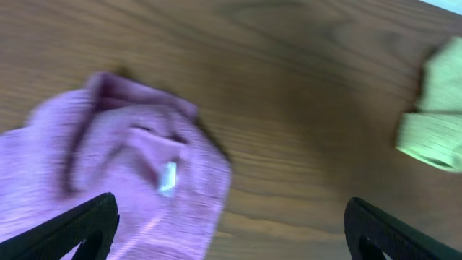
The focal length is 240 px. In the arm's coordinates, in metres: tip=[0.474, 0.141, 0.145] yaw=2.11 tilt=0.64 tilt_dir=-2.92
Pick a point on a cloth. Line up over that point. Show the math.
Cloth: pixel (95, 145)
Going straight down, the gripper lands at: (197, 189)
Gap right in the image ≈ -0.093 m
Gap up in the image ≈ 0.039 m
Image right, in the arm's axes = (cos(yaw), sin(yaw)) = (cos(2.11), sin(2.11)) = (-0.513, 0.858)
Image up, in the arm's axes = (-sin(yaw), cos(yaw)) = (-0.858, -0.513)
Move = gap right × image right + gap up × image up = -0.093 × (-0.513, 0.858) + 0.039 × (-0.858, -0.513) = (0.014, -0.100) m
New position = tip + move = (0.474, 0.141) + (0.014, -0.100) = (0.488, 0.041) m
Distance to move = √(0.014² + (-0.100)²) = 0.101 m
Lined up already (within 0.02 m)? 0.101 ≥ 0.02, so no
